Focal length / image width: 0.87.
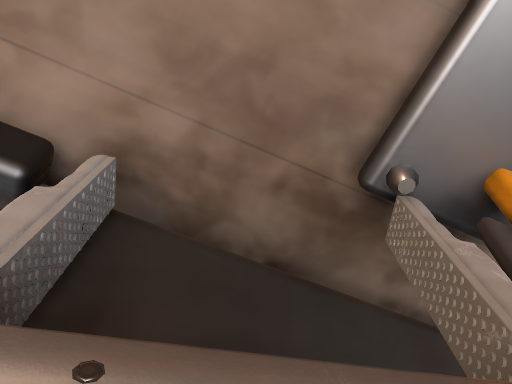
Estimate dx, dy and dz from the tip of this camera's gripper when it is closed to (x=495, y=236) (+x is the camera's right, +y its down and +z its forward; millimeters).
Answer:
(94, 14, -33)

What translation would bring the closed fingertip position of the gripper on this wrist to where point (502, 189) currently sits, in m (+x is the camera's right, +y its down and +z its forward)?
(0.109, -0.005, -0.011)

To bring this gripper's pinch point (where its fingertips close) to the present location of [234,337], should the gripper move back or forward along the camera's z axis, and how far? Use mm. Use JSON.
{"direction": "back", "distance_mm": 32}

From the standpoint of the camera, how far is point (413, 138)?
7.83 inches

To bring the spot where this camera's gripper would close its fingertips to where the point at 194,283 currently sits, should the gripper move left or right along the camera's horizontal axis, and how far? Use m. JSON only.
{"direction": "left", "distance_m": 0.026}

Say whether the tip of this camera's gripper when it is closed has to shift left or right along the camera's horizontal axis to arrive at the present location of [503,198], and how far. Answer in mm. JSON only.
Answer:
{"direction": "right", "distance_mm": 108}

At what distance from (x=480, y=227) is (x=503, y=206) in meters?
0.019

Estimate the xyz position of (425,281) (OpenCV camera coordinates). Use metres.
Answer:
(0.063, 0.033, 0.166)

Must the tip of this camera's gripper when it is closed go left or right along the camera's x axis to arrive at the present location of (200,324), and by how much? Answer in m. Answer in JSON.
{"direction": "left", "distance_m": 0.021}

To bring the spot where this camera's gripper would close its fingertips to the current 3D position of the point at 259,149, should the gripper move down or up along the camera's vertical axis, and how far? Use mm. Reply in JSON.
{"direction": "up", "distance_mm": 24}

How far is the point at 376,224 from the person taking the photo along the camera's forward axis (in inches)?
9.36

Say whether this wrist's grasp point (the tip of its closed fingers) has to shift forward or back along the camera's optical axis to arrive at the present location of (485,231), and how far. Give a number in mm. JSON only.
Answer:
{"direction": "back", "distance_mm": 28}

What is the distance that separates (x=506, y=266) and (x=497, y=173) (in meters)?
0.057

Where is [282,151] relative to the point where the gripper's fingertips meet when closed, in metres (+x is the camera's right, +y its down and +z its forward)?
(0.013, -0.023, 0.008)

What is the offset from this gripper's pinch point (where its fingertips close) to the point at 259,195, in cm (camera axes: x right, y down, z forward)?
(0.2, -0.2, 1.9)

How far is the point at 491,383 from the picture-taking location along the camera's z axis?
0.258ft

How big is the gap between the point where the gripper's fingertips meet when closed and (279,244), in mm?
44

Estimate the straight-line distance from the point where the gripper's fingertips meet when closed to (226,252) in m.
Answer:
0.035

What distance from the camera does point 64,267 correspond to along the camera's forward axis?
0.502ft
